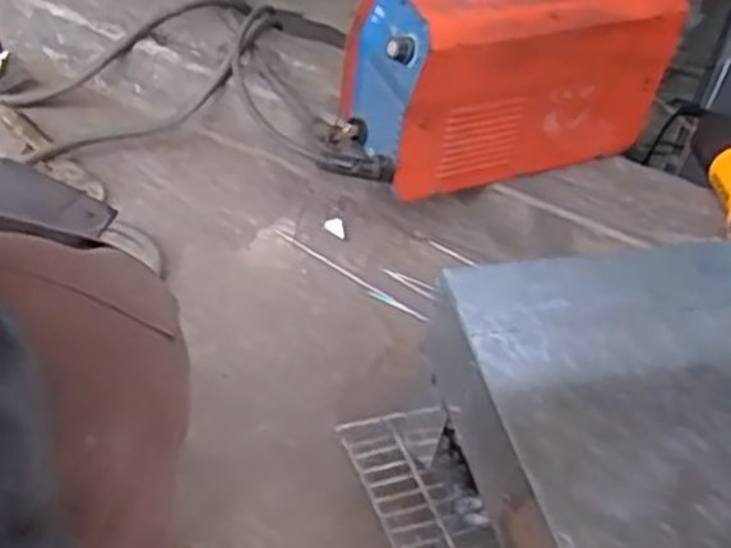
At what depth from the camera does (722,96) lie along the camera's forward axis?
54.34 inches

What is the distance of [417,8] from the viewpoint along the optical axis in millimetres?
844

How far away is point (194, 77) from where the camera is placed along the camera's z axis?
1.102 m

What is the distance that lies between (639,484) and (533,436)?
70 mm

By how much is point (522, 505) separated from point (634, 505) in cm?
9.9

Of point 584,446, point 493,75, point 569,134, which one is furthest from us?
point 569,134

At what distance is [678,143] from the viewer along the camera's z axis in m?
1.739

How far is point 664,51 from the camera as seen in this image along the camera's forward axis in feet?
3.163

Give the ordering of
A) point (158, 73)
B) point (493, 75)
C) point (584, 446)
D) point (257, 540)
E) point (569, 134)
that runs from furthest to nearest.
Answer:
point (158, 73) > point (569, 134) > point (493, 75) > point (257, 540) > point (584, 446)

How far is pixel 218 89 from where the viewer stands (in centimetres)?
110.5

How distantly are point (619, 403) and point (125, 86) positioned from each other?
818mm

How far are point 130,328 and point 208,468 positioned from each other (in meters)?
0.511

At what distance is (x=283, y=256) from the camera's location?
1027 millimetres

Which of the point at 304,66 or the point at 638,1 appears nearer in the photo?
the point at 638,1

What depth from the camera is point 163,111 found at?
114.6 centimetres

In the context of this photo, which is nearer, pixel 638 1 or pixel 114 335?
pixel 114 335

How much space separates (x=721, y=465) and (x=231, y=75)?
29.24 inches

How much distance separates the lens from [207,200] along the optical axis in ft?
3.590

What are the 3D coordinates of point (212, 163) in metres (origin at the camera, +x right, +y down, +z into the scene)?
(-0.195, -0.141, 1.134)

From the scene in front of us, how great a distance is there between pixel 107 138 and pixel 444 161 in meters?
0.458

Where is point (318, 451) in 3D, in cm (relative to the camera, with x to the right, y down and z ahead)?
(-4.5, 16.8, 83.7)

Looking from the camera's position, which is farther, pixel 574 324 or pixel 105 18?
pixel 105 18

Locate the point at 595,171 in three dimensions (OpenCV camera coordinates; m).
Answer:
(0.263, -0.118, 1.020)
